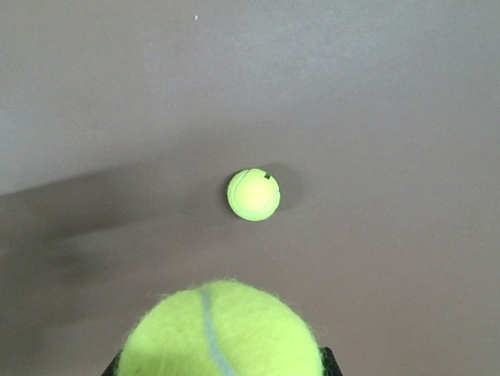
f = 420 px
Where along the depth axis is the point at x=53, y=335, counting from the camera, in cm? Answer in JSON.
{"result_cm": 62.5}
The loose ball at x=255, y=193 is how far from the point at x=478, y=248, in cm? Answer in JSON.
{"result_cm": 34.8}
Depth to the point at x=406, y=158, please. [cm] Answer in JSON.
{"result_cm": 57.8}
